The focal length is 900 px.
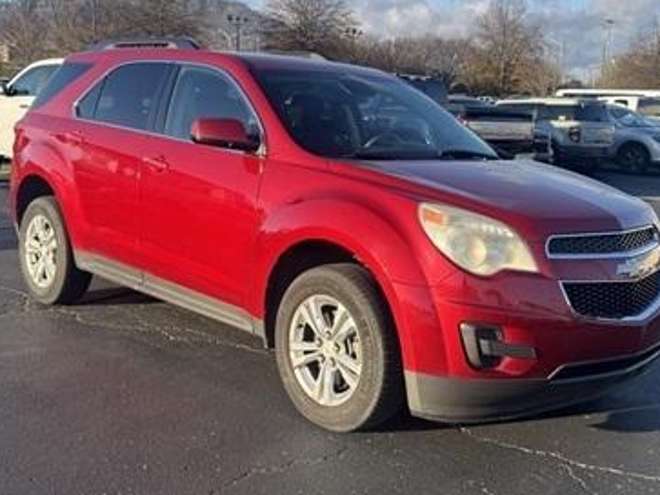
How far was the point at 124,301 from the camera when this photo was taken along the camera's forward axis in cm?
674

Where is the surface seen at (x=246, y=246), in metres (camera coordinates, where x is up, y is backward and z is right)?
(0.01, -4.72, -0.43)

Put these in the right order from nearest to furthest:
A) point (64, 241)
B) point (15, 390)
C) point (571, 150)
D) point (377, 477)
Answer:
point (377, 477), point (15, 390), point (64, 241), point (571, 150)

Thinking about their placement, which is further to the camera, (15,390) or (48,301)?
(48,301)

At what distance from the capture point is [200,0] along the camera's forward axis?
2507 inches

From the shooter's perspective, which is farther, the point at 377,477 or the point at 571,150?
the point at 571,150

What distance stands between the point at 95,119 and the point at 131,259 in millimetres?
1071

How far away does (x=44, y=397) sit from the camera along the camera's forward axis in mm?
4766

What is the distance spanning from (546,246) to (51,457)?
235 centimetres

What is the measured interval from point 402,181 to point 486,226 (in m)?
0.51

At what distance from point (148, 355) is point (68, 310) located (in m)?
1.29

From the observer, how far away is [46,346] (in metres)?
5.65

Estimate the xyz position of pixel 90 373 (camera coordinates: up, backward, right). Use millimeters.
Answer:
(-711, -5156, -1349)

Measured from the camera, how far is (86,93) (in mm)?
6240

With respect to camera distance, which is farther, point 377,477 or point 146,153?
point 146,153

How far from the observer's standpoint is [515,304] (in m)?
3.81

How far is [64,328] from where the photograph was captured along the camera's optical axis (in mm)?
6055

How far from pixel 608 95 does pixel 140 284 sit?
24268 millimetres

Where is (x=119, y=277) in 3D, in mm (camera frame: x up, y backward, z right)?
(-190, -5807, -1337)

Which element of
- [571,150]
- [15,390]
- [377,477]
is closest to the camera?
[377,477]

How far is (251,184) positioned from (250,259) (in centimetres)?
39

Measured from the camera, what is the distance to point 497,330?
380 centimetres

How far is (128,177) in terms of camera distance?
18.3 ft
